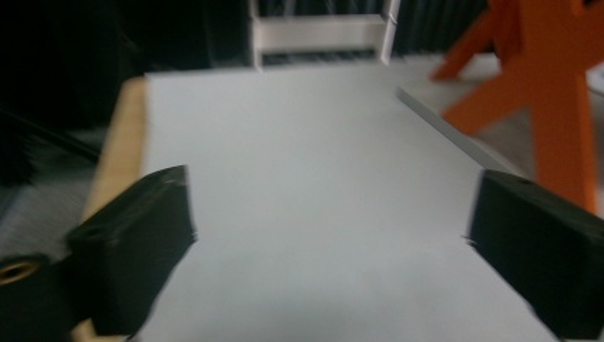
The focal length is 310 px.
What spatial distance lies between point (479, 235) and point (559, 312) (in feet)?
0.09

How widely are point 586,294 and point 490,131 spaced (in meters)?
0.24

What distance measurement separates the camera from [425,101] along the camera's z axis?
311mm

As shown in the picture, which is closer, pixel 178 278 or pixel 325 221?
pixel 178 278

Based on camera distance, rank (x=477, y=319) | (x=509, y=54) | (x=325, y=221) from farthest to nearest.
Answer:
(x=509, y=54) → (x=325, y=221) → (x=477, y=319)

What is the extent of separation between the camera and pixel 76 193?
1.18 m

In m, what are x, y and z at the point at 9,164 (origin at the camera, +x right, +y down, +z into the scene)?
(-0.999, -0.023, 1.047)

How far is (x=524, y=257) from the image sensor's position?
78 mm

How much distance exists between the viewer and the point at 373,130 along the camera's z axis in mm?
283

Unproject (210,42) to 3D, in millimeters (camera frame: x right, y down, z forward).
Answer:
(-446, -626, 1491)

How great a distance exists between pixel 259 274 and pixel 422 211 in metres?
0.11

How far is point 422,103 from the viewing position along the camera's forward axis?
306 millimetres

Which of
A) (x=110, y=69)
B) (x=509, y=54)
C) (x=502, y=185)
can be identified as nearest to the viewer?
(x=502, y=185)

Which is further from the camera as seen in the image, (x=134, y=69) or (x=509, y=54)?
(x=134, y=69)

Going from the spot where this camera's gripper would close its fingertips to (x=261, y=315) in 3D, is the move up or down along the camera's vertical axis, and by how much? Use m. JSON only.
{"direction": "down", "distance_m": 0.060}

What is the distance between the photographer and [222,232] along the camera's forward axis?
0.18m

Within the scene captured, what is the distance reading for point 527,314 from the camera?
0.491ft

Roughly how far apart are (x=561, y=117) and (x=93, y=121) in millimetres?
1572

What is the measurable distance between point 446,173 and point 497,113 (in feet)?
0.19

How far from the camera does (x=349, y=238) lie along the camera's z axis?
0.18m

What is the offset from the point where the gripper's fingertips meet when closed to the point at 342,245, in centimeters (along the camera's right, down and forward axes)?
(1.4, 3.5, 6.4)

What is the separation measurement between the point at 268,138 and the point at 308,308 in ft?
0.50

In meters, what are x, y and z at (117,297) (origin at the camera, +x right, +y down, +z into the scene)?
(-0.036, 0.025, 0.060)

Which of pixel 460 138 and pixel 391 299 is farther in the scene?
pixel 460 138

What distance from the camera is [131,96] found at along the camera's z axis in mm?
358

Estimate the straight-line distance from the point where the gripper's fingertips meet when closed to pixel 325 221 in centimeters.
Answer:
8.2

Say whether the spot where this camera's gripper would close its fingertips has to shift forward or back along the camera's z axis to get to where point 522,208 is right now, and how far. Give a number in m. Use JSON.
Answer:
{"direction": "back", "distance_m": 0.034}
